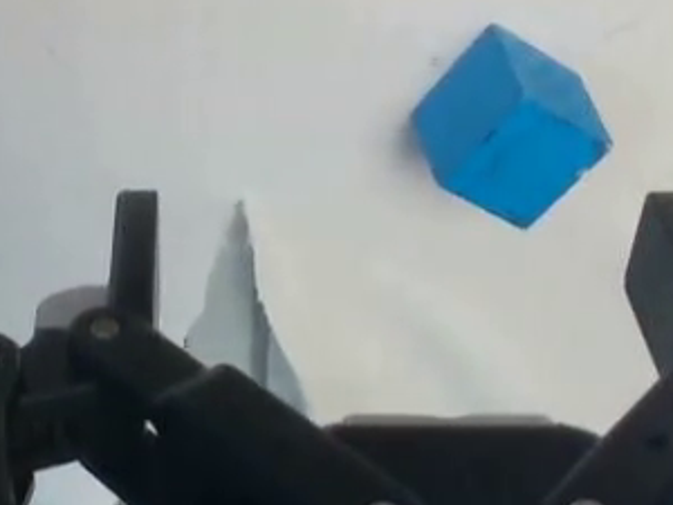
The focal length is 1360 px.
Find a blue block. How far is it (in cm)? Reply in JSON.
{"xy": [508, 126], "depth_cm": 51.5}
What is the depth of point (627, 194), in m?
0.61
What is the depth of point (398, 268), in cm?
62.9
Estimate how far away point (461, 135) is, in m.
0.53
